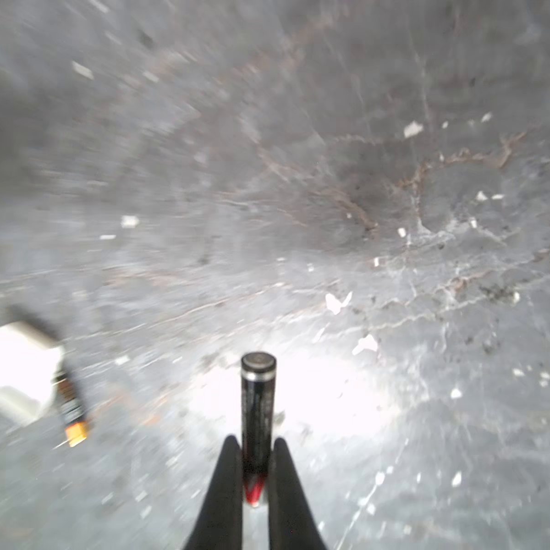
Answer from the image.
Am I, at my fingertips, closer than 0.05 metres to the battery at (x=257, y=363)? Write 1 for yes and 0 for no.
1
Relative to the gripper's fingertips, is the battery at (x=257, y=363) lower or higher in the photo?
higher
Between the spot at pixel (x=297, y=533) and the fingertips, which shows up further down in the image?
the spot at pixel (x=297, y=533)
